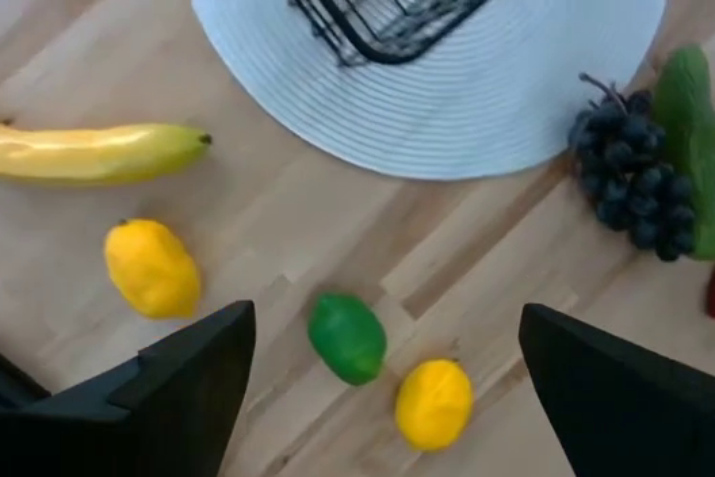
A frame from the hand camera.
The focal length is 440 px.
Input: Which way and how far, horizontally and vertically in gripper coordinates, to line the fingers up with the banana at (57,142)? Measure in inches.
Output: left: 7in, up: 1in
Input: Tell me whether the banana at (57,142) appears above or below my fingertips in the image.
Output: above
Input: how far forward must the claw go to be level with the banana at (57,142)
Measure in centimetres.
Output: around 17cm
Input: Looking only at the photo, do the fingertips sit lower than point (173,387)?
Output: no
